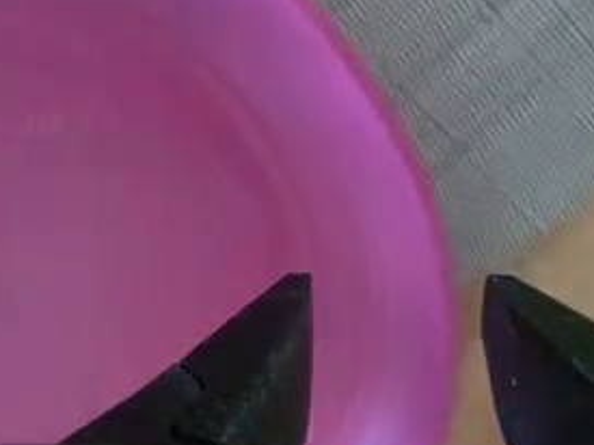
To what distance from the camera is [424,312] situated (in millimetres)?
142

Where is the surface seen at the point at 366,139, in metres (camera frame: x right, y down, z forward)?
(0.013, -0.015, 0.127)

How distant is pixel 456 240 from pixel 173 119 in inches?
2.43

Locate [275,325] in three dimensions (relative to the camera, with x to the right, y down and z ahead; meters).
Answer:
(-0.002, 0.012, 0.086)

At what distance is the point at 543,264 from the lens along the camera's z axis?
0.145 meters

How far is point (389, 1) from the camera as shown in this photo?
0.122 meters

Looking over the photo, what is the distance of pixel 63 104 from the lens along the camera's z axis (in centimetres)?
13.1

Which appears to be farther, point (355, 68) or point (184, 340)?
point (184, 340)

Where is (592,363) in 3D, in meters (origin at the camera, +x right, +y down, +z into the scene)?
(0.032, 0.015, 0.074)

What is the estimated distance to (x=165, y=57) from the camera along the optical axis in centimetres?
12.7

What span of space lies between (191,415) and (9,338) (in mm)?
100

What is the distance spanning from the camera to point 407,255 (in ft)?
0.450

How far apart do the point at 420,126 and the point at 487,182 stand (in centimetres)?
1.8

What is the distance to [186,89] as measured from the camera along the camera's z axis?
129mm

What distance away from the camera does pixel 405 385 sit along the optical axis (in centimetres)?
15.0

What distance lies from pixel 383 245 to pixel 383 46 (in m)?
0.038

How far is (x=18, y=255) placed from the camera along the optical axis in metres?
0.144

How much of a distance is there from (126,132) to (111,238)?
2.2 cm

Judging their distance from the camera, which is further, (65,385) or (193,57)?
(65,385)

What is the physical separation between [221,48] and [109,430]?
0.258 feet
